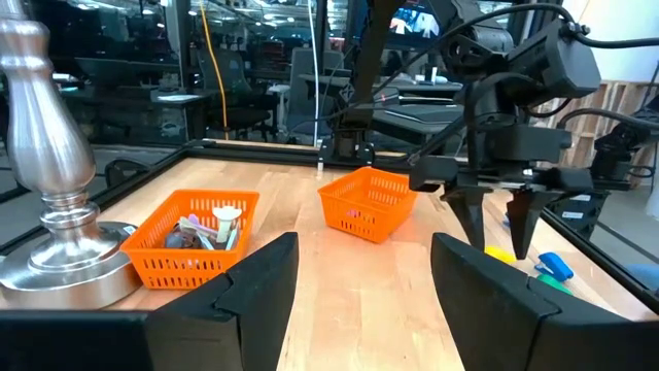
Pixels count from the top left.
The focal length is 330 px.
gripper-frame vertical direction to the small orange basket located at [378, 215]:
down
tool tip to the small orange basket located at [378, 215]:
35 cm
